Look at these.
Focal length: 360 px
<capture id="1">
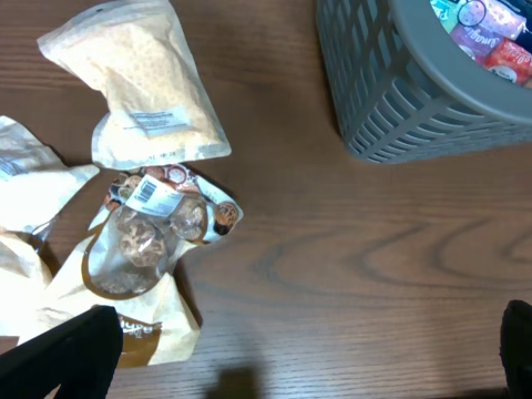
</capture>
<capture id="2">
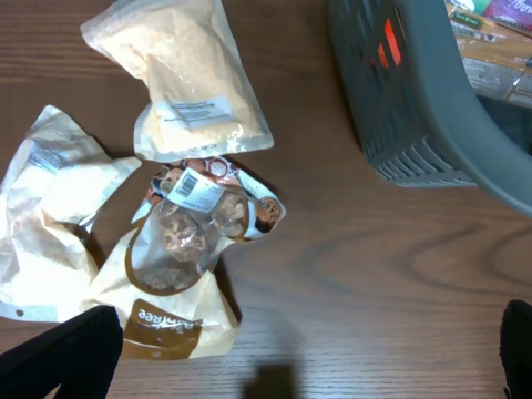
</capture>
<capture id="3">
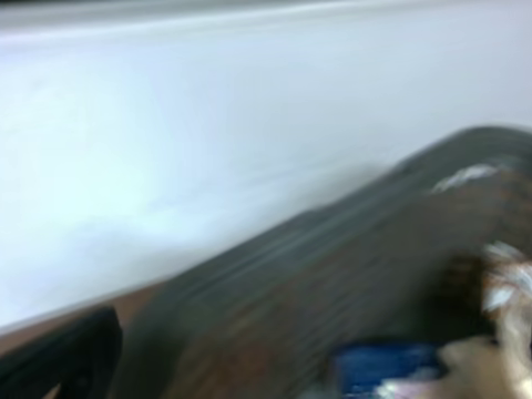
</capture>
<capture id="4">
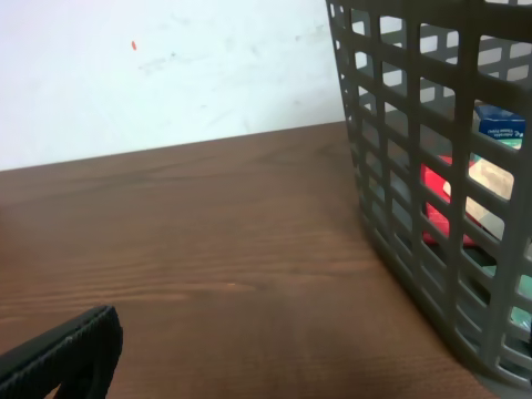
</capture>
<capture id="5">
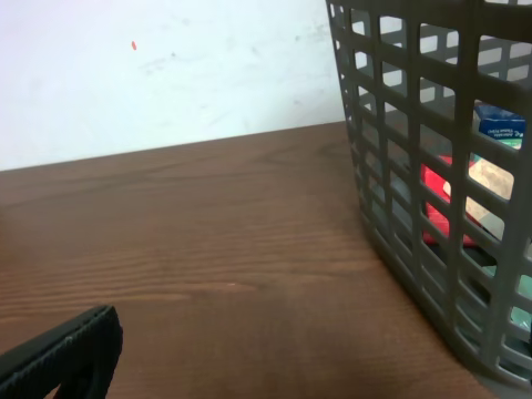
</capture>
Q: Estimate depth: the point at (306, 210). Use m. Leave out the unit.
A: 0.415
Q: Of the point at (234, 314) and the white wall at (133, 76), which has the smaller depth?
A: point at (234, 314)
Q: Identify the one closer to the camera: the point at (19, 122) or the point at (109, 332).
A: point at (109, 332)
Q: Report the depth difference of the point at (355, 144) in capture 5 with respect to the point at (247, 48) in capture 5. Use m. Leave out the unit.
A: -0.258
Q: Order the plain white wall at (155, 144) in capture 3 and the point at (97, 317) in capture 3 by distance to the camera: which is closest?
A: point at (97, 317) in capture 3
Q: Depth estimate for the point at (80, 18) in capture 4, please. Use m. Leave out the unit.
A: 0.525
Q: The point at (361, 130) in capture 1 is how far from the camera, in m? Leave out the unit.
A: 0.331
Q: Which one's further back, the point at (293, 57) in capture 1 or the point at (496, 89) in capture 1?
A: point at (293, 57) in capture 1
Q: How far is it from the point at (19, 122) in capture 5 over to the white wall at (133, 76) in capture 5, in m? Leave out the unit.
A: 0.212
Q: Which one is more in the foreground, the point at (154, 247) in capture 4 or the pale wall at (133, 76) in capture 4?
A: point at (154, 247) in capture 4
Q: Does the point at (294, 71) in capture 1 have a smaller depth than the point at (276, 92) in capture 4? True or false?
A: true
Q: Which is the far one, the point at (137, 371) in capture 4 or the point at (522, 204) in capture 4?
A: point at (137, 371) in capture 4
